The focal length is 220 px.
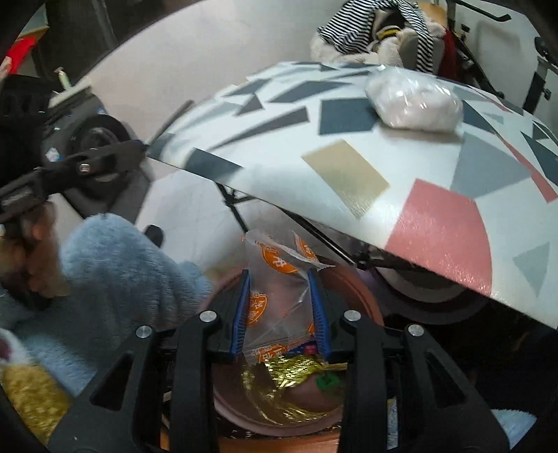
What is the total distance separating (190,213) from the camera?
3.290 ft

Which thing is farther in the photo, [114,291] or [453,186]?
[114,291]

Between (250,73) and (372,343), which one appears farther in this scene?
(250,73)

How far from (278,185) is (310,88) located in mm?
283

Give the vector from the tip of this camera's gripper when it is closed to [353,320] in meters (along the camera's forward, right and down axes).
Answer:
(-0.056, 0.028, 0.001)

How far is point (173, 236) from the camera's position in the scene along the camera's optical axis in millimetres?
929

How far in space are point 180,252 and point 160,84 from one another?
3.160 feet

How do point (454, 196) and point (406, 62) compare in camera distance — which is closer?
point (454, 196)

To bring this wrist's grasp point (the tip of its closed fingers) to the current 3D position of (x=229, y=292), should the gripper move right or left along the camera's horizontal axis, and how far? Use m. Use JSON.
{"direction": "left", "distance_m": 0.025}

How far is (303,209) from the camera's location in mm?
165

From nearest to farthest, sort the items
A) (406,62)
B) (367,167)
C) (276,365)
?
(367,167) → (276,365) → (406,62)

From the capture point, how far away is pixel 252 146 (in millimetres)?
235

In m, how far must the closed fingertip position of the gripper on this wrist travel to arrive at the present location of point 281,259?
0.01

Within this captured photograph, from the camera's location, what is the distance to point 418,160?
15.7cm

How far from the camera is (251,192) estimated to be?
0.19 meters

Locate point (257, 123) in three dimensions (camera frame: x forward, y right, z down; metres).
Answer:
(0.277, -0.031, -0.140)

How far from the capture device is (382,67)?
422mm

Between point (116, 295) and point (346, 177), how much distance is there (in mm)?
293

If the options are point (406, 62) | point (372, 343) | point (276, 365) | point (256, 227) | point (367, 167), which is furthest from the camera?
point (256, 227)

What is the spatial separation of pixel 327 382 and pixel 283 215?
0.61 metres

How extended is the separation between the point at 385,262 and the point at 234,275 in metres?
0.26

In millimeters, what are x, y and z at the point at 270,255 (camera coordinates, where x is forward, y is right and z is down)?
(128, -5, 19)

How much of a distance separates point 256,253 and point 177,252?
2.806 ft

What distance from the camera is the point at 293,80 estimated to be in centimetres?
41.4

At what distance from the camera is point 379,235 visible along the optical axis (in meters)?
0.13

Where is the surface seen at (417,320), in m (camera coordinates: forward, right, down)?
(0.326, 0.272, 0.191)

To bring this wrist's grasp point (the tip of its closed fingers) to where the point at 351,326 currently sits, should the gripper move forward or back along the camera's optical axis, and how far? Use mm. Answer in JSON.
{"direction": "back", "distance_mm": 58}
